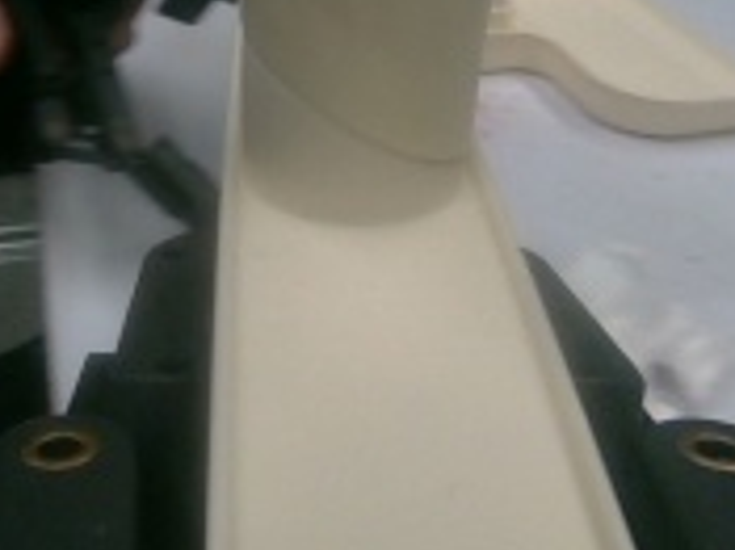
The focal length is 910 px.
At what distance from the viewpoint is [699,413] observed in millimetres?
275

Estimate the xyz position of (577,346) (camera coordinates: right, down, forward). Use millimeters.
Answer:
(20, 7, 92)

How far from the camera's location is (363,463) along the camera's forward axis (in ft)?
0.247

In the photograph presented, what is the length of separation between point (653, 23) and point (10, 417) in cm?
37.1

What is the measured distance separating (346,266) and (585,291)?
234mm

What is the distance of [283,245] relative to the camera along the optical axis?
95 millimetres

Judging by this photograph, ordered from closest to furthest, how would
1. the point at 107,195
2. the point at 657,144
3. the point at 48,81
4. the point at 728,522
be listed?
the point at 728,522 → the point at 48,81 → the point at 107,195 → the point at 657,144

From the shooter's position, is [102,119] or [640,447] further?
[102,119]

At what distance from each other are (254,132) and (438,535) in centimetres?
5.3

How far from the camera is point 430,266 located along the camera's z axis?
0.094m

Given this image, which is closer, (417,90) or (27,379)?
(417,90)

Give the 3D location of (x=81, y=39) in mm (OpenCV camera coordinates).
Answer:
(-91, -75, 283)

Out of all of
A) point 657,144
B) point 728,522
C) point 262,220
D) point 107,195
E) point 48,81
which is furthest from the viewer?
point 657,144

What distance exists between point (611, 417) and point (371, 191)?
3.4 cm

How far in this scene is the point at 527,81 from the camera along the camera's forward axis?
431mm

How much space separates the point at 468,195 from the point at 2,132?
1.442m

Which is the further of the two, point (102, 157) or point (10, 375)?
point (10, 375)

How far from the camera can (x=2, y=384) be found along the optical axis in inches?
13.13

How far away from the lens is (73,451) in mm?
72

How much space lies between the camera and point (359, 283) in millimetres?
92

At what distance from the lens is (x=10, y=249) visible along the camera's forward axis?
132.8 centimetres

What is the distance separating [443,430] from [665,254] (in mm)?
276

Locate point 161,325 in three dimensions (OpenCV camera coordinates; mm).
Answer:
(-21, 5, 91)
